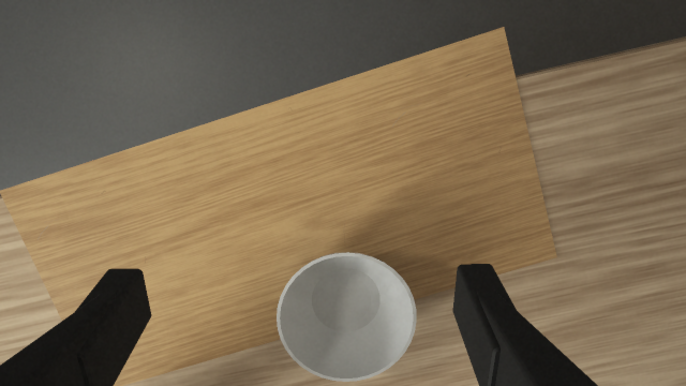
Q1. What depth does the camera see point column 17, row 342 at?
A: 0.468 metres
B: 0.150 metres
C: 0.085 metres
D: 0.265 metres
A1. A

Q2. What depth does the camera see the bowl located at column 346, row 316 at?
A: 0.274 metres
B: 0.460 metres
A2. B

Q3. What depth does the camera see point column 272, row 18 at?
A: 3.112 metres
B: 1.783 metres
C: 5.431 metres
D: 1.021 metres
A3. D

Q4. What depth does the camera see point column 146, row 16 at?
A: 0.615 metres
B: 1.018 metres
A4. B

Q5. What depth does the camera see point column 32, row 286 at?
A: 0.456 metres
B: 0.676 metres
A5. A

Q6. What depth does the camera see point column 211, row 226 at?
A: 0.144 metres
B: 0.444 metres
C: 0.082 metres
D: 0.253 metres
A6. B

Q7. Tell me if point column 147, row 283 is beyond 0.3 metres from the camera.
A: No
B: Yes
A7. B

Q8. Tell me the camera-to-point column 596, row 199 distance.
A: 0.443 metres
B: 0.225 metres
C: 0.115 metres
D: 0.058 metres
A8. A

